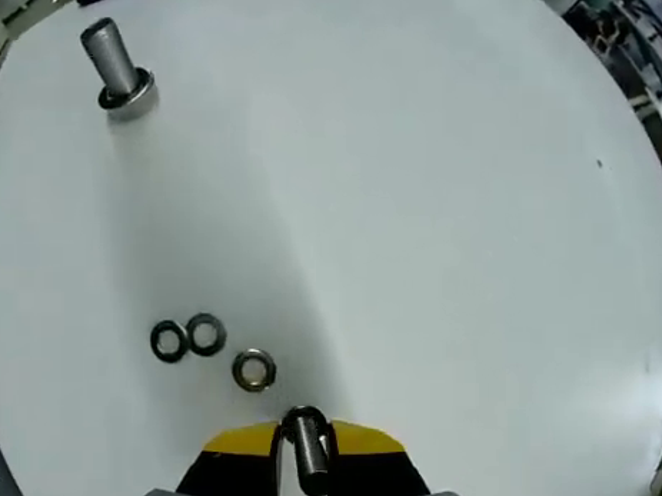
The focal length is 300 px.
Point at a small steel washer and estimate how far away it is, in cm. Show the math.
Position in the image: (202, 319)
Edge pixels: (202, 314), (211, 354)
Size in pixels = sqrt((211 - 202)^2 + (354 - 314)^2) = 41 px
Actual size ≈ 1.9 cm
Depth = focal length * actual size / size in pixels = 300 * 1.9 / 41 = 13.9 cm
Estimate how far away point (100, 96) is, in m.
0.127
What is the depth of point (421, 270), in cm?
14.1
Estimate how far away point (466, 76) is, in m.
0.168
